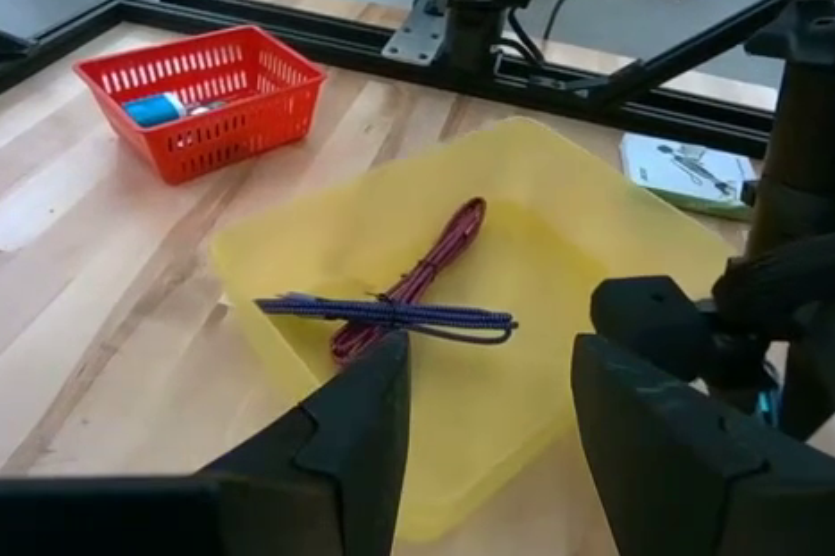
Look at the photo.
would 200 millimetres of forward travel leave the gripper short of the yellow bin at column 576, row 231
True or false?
True

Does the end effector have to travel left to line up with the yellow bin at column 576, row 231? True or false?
False

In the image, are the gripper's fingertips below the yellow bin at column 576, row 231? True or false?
True

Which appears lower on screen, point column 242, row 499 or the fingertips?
Point column 242, row 499

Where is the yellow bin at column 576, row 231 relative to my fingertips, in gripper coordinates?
Right: 90 millimetres, down: 75 millimetres, forward: 319 millimetres

